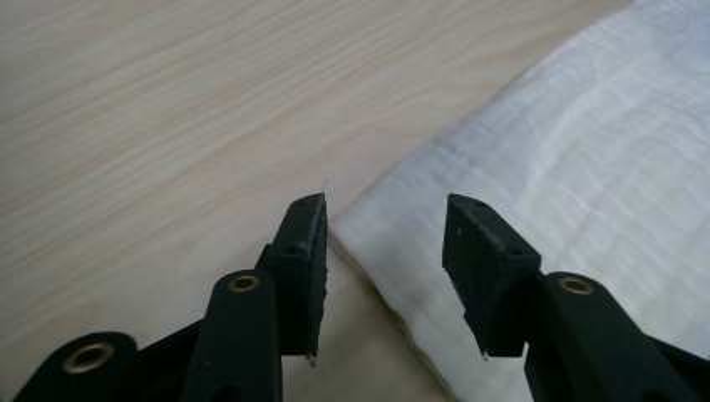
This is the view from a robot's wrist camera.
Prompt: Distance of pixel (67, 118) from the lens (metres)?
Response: Roughly 0.173 m

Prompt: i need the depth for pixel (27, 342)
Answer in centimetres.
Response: Roughly 12.8 cm

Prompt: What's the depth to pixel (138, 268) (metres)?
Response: Roughly 0.138 m

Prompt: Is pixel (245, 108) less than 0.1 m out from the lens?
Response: No

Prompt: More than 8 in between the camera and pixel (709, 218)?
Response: No

